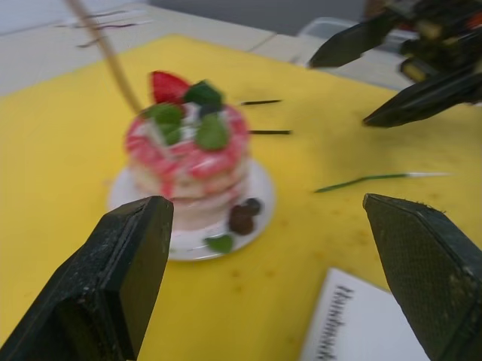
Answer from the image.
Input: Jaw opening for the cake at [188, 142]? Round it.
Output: My estimate is 7 cm.
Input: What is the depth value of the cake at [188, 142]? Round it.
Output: I'd estimate 16 cm.
